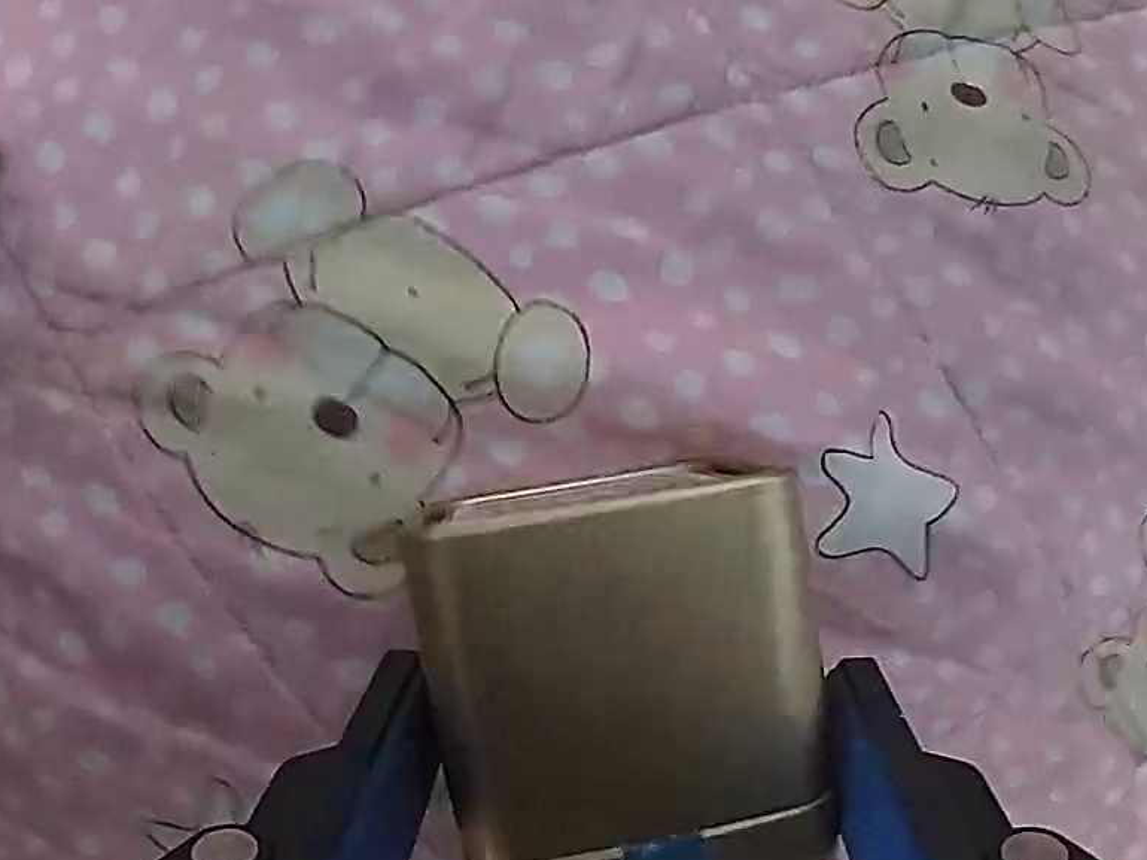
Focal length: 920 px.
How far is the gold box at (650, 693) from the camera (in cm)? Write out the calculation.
Real size ≈ 4.8 cm
Edge pixels: (437, 729), (822, 666)
Apparent size = √((822 - 437)² + (729 - 666)²) = 390 px
Distance from the camera = focal length × real size / apparent size = 920 × 4.8 / 390 = 11.3 cm
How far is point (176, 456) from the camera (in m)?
0.130
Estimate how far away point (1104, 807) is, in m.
0.167
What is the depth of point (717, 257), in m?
0.148
